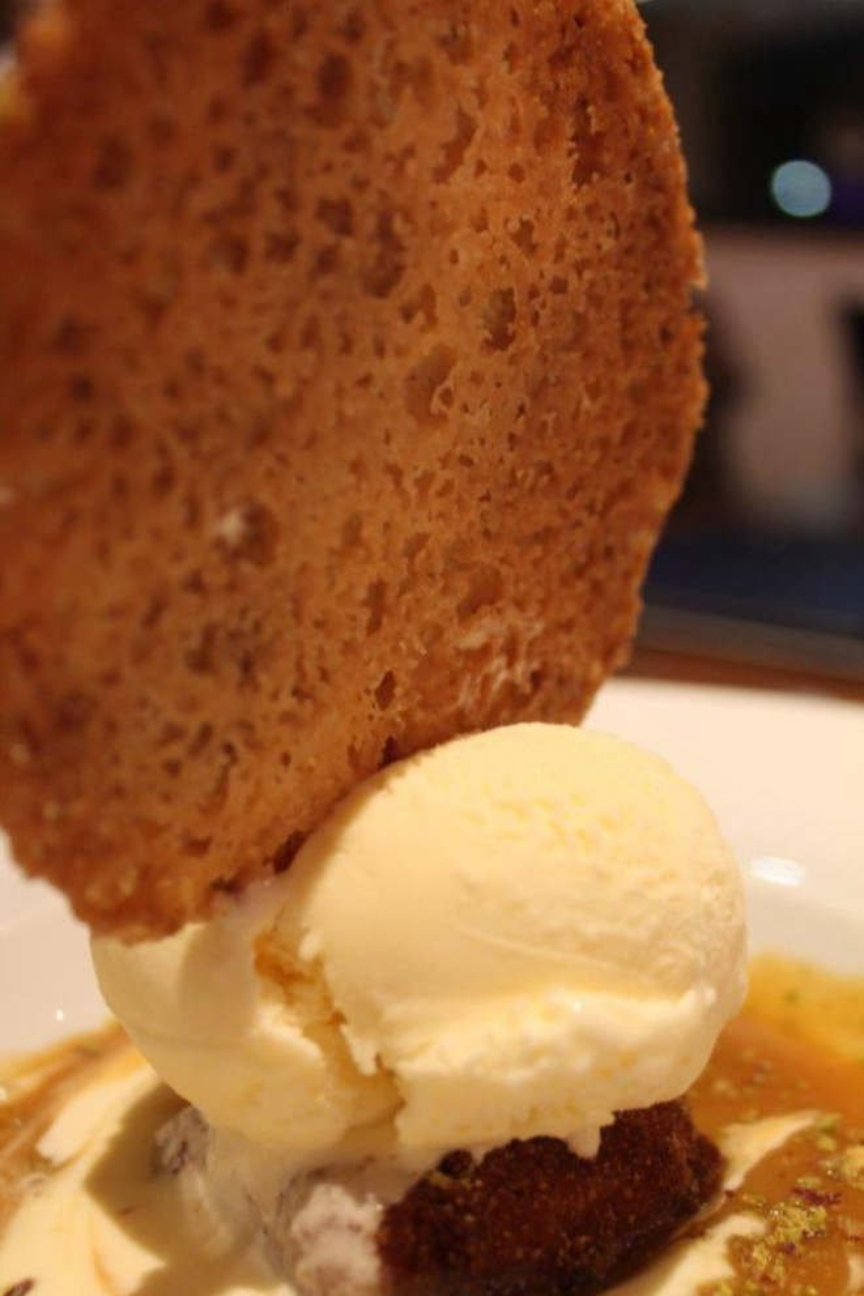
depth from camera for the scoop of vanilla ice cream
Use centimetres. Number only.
20.3
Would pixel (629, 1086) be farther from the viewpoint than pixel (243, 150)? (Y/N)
Y
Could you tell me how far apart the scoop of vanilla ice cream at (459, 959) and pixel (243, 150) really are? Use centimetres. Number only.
7.3
